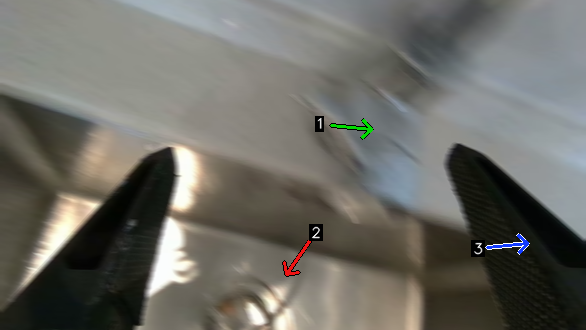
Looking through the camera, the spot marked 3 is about 8.1 centimeters away.
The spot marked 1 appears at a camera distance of 32.1 centimeters.
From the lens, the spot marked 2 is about 45.2 centimeters away.
